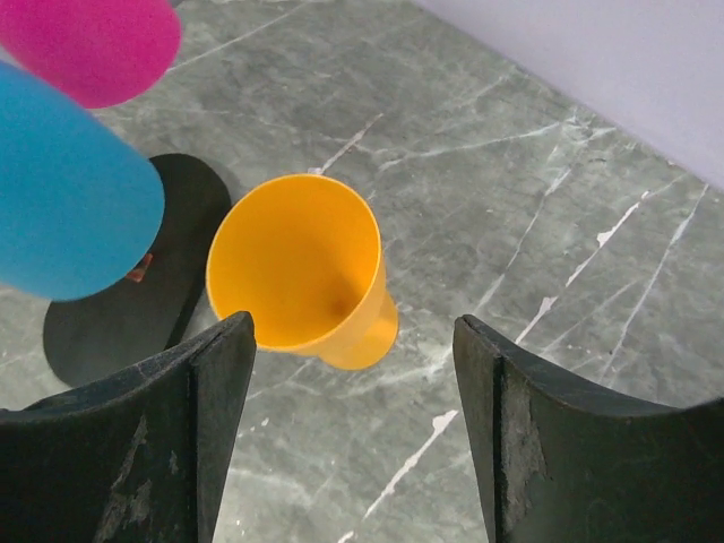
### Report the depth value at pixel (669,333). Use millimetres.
326

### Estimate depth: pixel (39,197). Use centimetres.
15.4

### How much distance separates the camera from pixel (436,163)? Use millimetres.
392

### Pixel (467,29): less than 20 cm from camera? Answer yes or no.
no

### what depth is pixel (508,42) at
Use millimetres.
401

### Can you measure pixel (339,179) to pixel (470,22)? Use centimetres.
19.6

